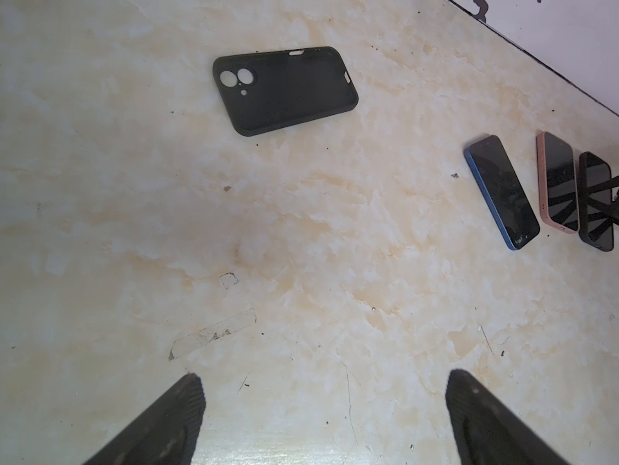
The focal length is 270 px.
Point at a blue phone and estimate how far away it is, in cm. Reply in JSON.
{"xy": [501, 193], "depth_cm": 37.4}
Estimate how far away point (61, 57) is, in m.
0.224
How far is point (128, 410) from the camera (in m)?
0.193
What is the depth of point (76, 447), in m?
0.179
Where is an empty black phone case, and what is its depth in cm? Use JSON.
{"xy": [285, 88], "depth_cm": 29.2}
